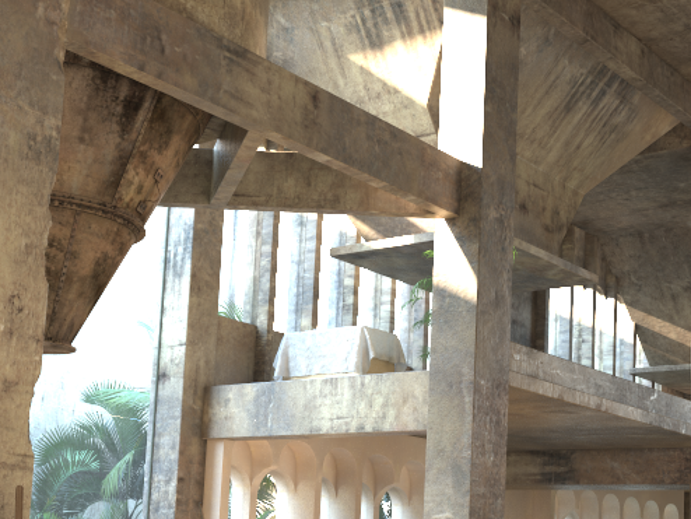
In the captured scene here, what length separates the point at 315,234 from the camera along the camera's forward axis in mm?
18725

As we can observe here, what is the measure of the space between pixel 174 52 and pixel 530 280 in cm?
934

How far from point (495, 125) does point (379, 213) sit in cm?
169

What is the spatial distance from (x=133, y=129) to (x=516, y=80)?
17.3 feet

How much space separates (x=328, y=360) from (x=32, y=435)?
42719 mm

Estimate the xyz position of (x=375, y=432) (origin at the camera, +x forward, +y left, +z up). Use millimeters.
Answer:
(14668, -362, -2084)

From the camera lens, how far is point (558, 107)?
60.4 feet

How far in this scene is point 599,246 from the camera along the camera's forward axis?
2653cm

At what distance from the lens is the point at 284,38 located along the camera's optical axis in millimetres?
17548

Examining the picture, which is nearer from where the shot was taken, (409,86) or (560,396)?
(560,396)

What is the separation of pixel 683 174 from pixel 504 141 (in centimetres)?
852

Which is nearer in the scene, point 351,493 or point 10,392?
point 10,392

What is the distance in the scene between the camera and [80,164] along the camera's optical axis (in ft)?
37.1

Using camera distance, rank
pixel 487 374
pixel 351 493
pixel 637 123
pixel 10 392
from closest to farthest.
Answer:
pixel 10 392, pixel 487 374, pixel 351 493, pixel 637 123

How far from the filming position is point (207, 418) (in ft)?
53.9

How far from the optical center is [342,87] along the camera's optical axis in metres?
17.4

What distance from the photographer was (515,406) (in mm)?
15683

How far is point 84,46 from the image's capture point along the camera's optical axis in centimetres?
1002

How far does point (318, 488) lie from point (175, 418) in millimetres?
2669

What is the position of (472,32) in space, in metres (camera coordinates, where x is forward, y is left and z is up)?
(14.56, -1.45, 2.57)

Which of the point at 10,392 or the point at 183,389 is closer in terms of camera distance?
the point at 10,392

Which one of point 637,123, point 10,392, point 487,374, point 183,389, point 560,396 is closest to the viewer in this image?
point 10,392

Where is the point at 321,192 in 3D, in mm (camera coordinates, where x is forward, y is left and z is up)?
(14111, 278, 744)
